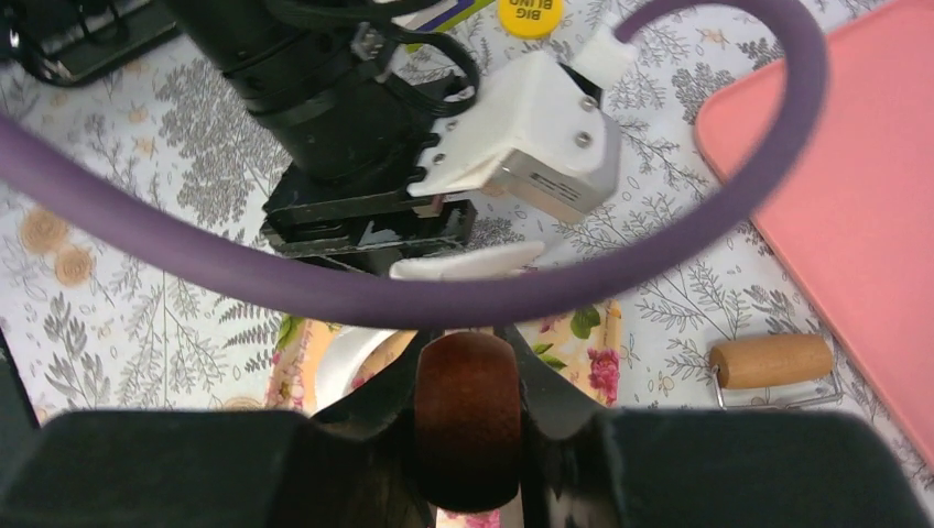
(1) Which way across the photo must the yellow disc be dragged so that it reaches the wooden rolling pin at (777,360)? Select right or left.
A. right
B. left
Solution: A
(2) Based on the photo, is the wooden rolling pin narrow enough to grip with fingers that open to 40 mm?
A. No
B. Yes
Solution: B
(3) Which direction on screen, down or up, brings the yellow disc to the wooden rolling pin?
A. down
B. up
Solution: A
